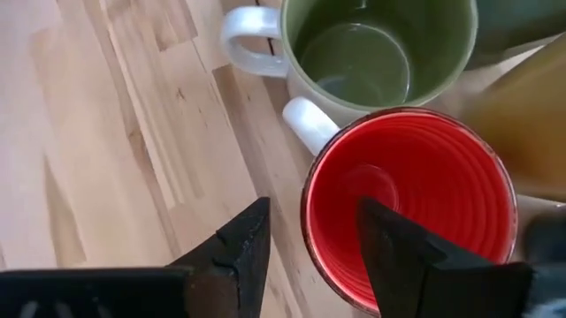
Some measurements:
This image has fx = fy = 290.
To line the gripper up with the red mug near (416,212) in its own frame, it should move 6.3cm right and 3.0cm down.
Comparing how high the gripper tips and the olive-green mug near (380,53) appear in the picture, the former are lower.
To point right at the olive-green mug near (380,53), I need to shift 5.9cm right and 5.5cm up.
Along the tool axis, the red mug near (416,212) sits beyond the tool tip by 4.8cm.
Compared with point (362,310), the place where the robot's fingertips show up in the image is higher.
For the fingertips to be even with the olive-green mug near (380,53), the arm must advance 13.6cm.
